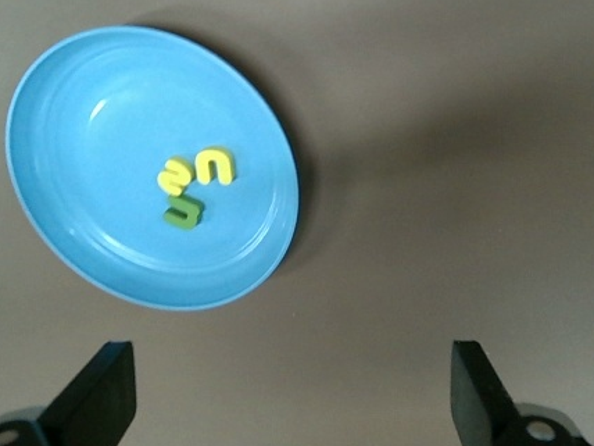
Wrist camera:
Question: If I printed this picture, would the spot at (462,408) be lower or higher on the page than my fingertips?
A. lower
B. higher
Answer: A. lower

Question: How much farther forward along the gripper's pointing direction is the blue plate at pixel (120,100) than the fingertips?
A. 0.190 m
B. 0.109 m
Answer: A. 0.190 m

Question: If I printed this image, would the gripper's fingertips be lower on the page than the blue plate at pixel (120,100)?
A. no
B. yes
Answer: B. yes

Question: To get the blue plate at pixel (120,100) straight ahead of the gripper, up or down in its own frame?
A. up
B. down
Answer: A. up

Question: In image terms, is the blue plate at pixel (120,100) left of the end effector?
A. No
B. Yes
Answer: B. Yes

